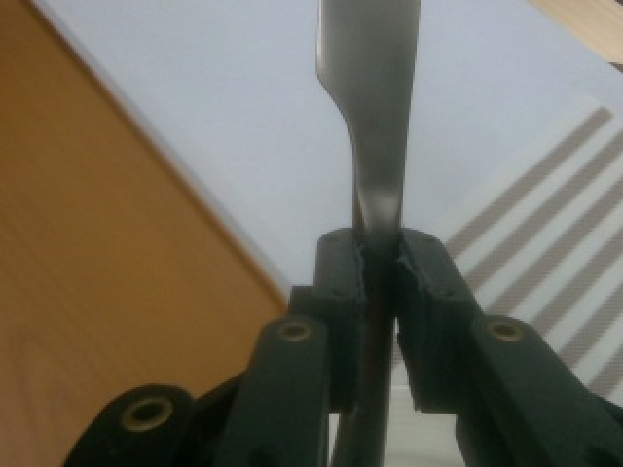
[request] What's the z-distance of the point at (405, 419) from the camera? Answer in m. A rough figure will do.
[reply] 0.21m
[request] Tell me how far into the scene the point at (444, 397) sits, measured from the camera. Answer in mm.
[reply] 73mm
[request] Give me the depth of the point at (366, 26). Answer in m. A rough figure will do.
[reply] 0.08m
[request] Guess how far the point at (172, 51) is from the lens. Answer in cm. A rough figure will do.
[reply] 32cm
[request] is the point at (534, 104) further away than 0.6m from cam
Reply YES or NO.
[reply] NO
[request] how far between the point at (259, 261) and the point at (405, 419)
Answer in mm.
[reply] 121mm
